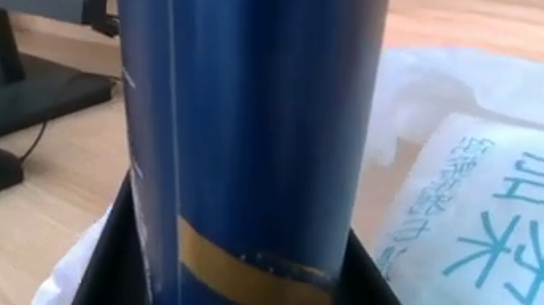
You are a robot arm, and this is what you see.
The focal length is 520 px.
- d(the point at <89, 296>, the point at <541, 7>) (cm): 40.4
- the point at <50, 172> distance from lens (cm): 35.5
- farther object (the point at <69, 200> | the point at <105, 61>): point at <105, 61>
